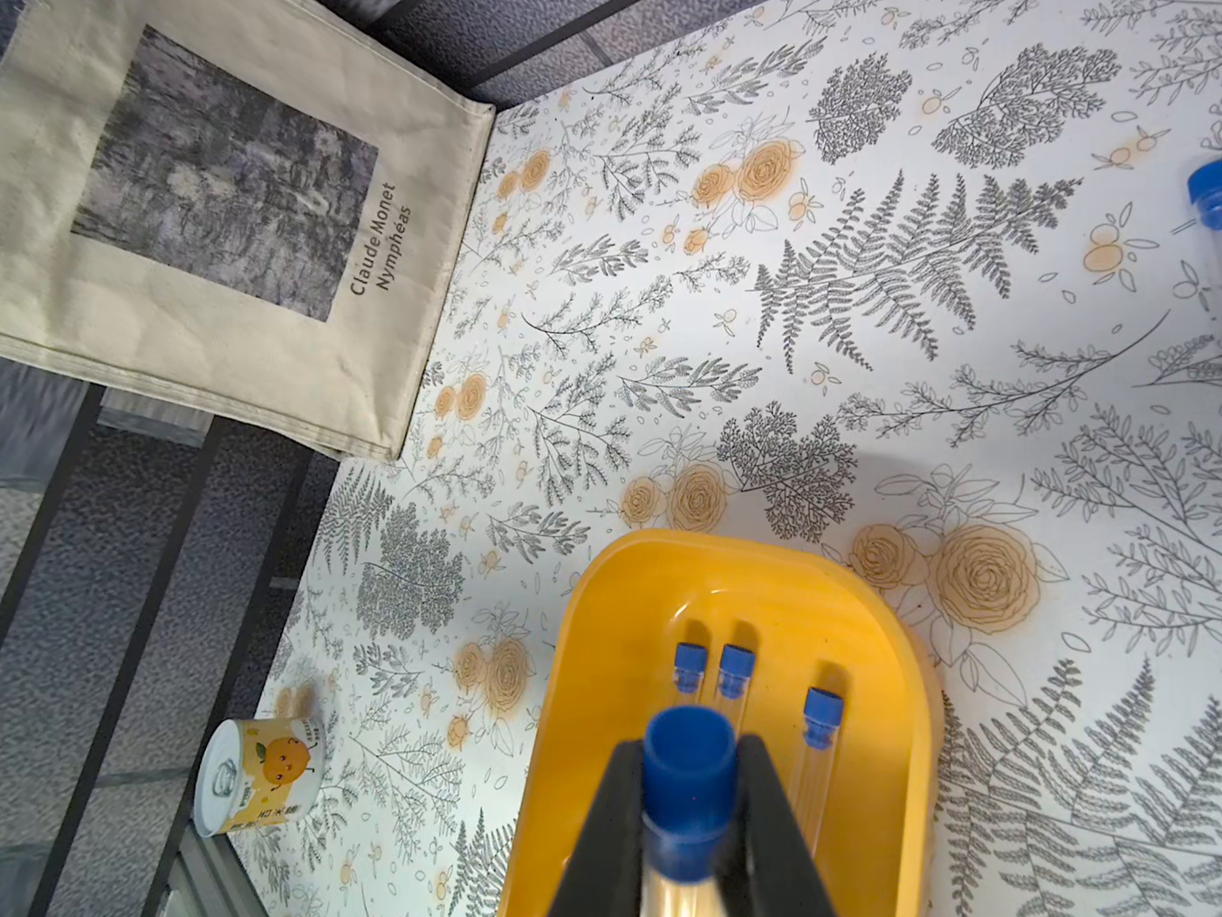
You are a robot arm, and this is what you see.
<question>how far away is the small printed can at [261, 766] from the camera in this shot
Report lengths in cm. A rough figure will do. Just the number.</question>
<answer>44</answer>
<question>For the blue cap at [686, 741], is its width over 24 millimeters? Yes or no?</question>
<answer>No</answer>
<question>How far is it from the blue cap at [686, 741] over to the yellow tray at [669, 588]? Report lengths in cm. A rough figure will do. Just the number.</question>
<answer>21</answer>
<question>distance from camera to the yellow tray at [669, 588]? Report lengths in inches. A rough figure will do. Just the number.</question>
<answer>11</answer>
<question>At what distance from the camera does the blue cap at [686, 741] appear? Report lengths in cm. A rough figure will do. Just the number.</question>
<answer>9</answer>
